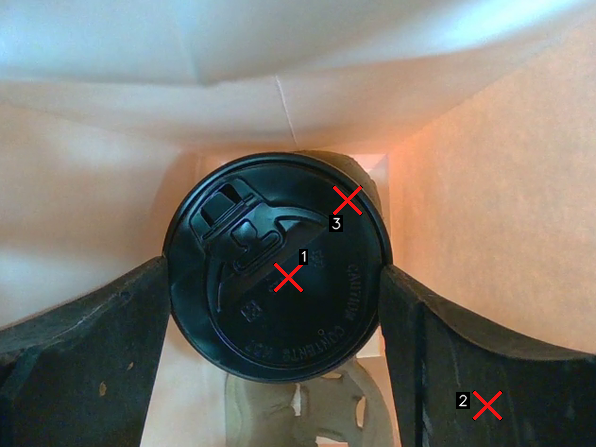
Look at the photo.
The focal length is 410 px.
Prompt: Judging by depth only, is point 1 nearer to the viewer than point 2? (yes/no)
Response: no

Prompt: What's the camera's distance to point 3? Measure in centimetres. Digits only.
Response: 14.2

